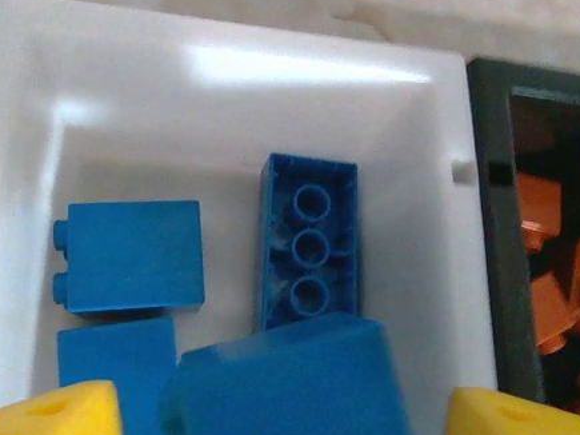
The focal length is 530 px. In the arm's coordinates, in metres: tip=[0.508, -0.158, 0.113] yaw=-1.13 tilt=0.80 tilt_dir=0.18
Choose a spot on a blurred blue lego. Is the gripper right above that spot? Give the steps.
Blurred blue lego: at (295, 416)
Going straight down, the gripper lands at: (283, 412)
Offset right in the image ≈ -0.005 m, after correcting for the viewing angle (in raw pixels, the point is right of the landing spot)
Offset up in the image ≈ 0.000 m
Image right, in the arm's axes = (cos(yaw), sin(yaw)) = (cos(-1.13), sin(-1.13)) = (0.427, -0.904)
Image up, in the arm's axes = (-sin(yaw), cos(yaw)) = (0.904, 0.427)
Move = offset right × image right + offset up × image up = -0.005 × (0.427, -0.904) + 0.000 × (0.904, 0.427) = (-0.002, 0.005) m
New position = tip + move = (0.508, -0.158) + (-0.002, 0.005) = (0.506, -0.153) m
Distance to move = √((-0.002)² + 0.005²) = 0.005 m
Lined up (within 0.02 m)? 0.005 < 0.02, so yes
